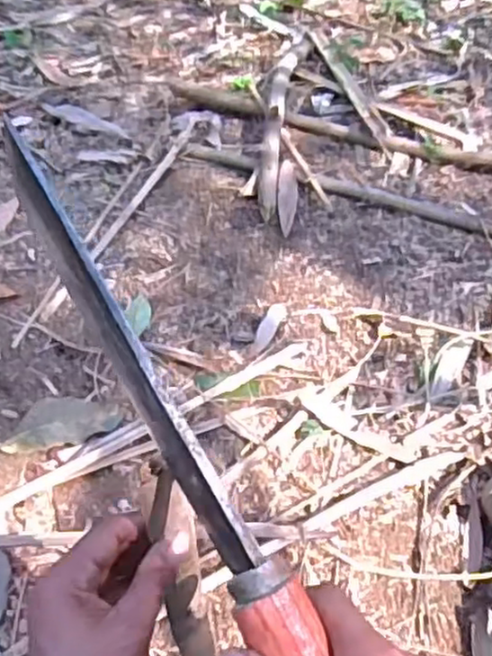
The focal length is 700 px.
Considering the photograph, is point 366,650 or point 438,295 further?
point 438,295

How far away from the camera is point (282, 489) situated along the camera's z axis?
748 mm

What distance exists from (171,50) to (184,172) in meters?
0.482

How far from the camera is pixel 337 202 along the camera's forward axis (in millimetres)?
1087

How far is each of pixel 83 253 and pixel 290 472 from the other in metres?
0.488

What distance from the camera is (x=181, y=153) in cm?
117.6

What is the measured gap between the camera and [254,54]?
4.835 ft

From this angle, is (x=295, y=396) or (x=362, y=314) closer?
(x=295, y=396)

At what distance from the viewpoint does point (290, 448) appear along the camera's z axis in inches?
30.55

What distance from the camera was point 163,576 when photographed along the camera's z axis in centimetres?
35.6

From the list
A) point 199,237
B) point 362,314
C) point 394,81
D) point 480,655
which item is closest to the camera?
point 480,655

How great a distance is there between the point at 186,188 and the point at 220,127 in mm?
180

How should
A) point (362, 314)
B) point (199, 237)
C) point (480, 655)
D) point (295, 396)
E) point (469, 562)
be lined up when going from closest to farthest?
point (480, 655), point (469, 562), point (295, 396), point (362, 314), point (199, 237)

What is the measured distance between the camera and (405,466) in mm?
758

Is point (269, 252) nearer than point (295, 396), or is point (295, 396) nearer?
point (295, 396)

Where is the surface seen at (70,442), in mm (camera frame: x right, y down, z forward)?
(-200, 131, 795)

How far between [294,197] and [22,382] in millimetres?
494

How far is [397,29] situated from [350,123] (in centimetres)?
41.7

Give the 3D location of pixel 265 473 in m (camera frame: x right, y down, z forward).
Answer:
(0.022, 0.159, 0.758)

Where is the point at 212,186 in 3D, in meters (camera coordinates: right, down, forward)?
(-0.053, -0.223, 1.116)

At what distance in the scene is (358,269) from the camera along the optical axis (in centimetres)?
99.5

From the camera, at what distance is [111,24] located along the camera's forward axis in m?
1.595

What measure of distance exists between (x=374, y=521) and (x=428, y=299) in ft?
1.169
